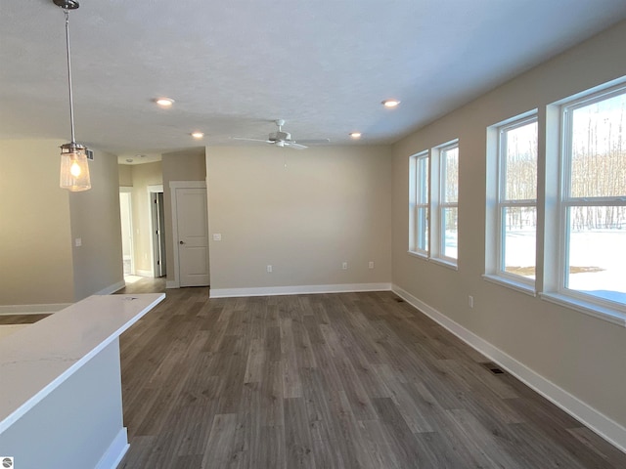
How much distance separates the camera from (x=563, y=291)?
2725mm

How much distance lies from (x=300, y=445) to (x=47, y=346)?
158 centimetres

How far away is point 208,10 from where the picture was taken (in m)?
1.92

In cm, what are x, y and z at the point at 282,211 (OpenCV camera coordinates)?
(-55, -41, 622)

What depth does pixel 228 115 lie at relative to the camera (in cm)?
403

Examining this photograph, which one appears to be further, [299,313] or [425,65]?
[299,313]

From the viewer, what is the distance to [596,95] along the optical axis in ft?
7.91

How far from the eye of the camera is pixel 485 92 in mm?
3400

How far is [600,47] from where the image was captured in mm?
2264

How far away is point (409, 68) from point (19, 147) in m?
5.70

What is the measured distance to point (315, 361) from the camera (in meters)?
3.46

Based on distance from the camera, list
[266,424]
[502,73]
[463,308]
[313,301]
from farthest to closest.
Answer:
1. [313,301]
2. [463,308]
3. [502,73]
4. [266,424]

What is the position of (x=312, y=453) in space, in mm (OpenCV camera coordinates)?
(-3, 1358, 2150)

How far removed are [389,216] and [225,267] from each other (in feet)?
10.2

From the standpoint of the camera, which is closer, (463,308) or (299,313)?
(463,308)

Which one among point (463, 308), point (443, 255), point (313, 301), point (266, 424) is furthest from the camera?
point (313, 301)

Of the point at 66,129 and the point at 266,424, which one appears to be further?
the point at 66,129

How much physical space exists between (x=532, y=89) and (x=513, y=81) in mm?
272

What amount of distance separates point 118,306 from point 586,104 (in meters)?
3.44

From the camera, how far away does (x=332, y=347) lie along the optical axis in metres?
3.81

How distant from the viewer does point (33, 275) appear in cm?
533

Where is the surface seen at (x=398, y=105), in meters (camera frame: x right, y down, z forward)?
(0.93, -1.40, 3.77)

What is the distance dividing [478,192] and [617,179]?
1.36 meters
